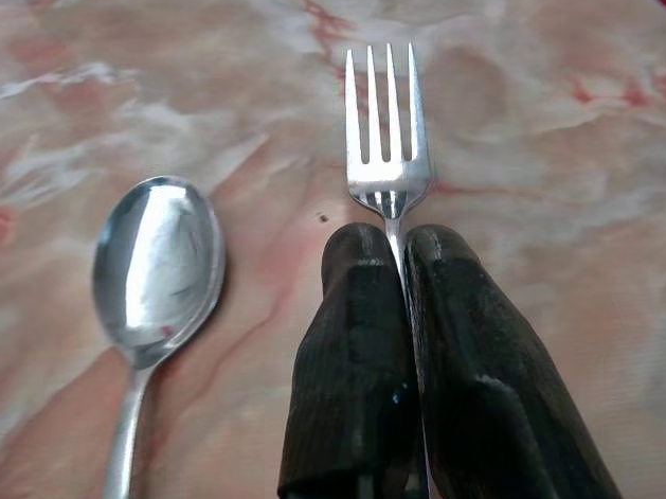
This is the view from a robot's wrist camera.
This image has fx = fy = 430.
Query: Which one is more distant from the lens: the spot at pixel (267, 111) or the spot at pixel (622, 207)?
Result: spot at pixel (267, 111)
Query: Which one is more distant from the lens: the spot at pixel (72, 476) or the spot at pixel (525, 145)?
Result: spot at pixel (525, 145)
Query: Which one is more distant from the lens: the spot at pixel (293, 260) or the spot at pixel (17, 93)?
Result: spot at pixel (17, 93)
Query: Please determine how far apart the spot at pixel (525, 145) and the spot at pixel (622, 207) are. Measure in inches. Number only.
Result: 1.7
